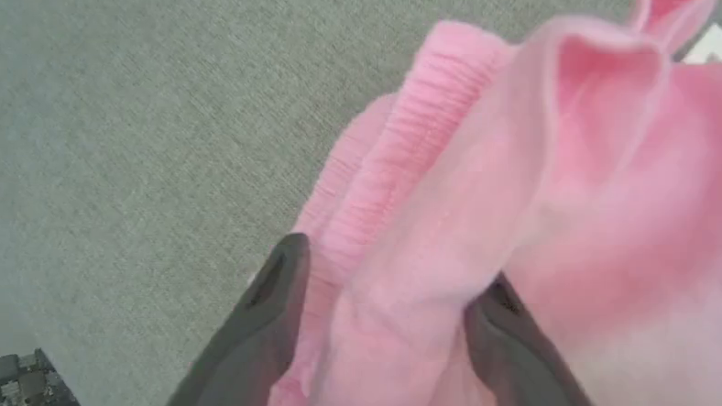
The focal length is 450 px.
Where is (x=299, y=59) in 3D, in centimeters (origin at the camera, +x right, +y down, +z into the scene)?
(-2.1, -4.8, 15.3)

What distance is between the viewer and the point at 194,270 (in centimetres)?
15.6

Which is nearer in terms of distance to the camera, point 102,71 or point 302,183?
point 302,183

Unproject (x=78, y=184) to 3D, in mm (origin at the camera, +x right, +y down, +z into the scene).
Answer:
(-110, -7, 175)

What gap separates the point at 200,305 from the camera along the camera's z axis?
15.4 cm

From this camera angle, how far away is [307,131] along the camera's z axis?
0.148 metres

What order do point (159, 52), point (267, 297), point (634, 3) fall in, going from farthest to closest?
point (159, 52) > point (634, 3) > point (267, 297)

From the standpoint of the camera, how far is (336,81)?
148 mm

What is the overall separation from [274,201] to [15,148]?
0.411 ft

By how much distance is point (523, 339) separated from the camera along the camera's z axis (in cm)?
7.9

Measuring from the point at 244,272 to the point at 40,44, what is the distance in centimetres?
13.8

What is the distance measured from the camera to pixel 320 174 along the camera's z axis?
0.144 m

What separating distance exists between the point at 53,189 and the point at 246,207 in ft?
0.292

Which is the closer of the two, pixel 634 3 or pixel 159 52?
pixel 634 3

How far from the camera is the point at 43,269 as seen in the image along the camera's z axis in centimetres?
17.7

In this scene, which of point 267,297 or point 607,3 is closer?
point 267,297

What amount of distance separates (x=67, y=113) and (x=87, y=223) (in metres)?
0.046

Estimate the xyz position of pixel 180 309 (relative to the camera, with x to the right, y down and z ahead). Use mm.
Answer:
(-62, 37, 156)

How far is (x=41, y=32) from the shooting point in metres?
0.189

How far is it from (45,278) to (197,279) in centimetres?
7.2

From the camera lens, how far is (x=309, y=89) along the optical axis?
15.0 cm

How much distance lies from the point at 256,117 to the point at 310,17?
0.127 ft

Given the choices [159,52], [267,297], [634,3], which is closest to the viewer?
[267,297]
